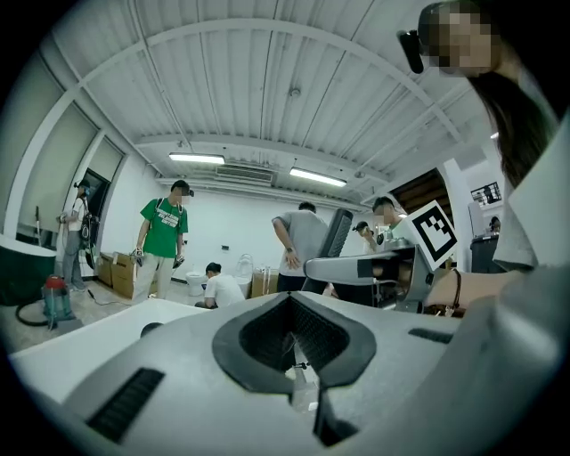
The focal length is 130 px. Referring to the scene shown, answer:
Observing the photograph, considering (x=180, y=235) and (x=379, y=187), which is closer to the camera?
(x=180, y=235)

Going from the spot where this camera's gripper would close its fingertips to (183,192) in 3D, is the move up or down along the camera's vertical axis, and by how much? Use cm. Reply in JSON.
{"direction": "up", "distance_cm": 46.7}

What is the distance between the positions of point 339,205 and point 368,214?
1.435 metres

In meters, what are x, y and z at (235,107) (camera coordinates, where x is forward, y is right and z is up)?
(1.481, -0.721, 1.742)

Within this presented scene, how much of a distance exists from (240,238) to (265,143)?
228.0cm

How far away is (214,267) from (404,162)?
151.73 inches

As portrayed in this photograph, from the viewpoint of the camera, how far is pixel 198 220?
125.80 inches

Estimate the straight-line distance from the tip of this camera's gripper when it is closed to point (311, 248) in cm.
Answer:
116.1

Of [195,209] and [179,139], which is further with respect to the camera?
[195,209]

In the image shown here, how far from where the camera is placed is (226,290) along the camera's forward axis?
1.370 m

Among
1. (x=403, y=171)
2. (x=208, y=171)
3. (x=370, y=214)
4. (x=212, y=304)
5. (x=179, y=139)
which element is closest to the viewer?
(x=212, y=304)

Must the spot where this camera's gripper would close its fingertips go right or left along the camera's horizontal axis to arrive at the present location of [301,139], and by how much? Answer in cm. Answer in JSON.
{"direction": "right", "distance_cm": 26.1}

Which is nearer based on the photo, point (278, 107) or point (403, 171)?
point (278, 107)

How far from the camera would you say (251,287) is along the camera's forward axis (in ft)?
8.730

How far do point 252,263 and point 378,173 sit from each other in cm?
353.1

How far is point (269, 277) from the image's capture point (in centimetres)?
264.1

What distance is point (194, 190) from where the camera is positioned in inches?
129.85

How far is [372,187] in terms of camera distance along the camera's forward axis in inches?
125.22

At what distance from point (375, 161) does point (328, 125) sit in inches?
52.22

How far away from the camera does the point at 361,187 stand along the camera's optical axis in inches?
129.26

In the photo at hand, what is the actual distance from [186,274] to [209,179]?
235.3cm

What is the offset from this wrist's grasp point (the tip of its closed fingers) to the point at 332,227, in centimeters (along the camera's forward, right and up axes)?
(6.1, 5.3, 5.5)

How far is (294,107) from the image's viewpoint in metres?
1.479

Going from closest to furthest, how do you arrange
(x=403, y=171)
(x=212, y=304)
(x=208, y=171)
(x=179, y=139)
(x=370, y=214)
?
(x=212, y=304) → (x=179, y=139) → (x=403, y=171) → (x=208, y=171) → (x=370, y=214)

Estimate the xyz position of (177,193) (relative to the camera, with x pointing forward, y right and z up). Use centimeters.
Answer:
(129.3, -125.3, 40.4)

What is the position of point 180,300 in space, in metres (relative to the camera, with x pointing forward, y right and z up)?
(1.944, -1.953, -1.340)

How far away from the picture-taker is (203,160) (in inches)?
87.54
